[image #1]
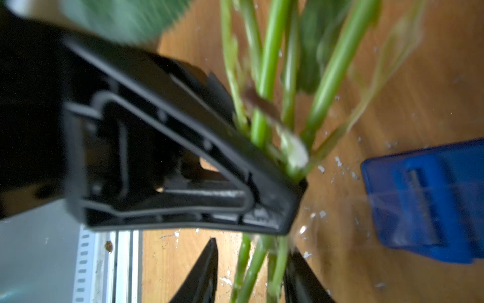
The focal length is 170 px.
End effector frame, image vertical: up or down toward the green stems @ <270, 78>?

Up, in the camera frame.

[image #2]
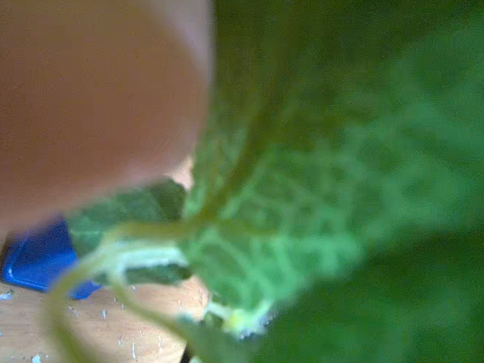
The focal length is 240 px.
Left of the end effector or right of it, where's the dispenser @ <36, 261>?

Left, judging by the image.

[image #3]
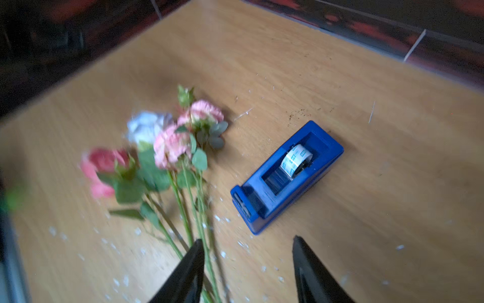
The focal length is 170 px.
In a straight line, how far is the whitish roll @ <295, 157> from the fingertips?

About 130 millimeters straight-line.

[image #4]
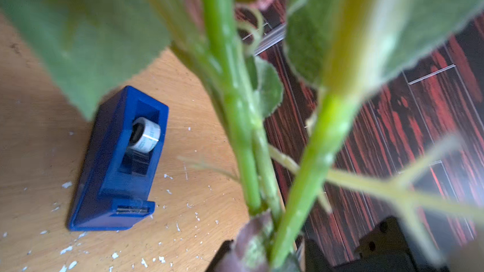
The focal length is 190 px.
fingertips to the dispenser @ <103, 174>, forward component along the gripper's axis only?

100 millimeters.

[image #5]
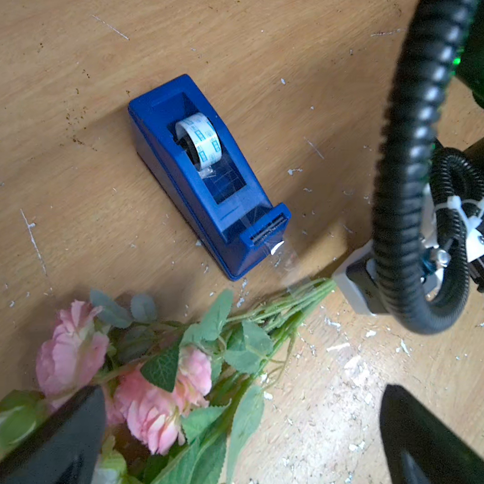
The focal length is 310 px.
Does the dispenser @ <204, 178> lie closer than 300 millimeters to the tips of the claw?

Yep

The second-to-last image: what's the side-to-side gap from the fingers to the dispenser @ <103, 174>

About 167 millimeters to the left.

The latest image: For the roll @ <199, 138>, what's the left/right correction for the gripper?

It's 25 millimeters to the left.

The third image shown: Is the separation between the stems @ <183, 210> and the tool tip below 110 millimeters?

Nope

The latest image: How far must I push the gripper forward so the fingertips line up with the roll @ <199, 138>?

167 millimeters.

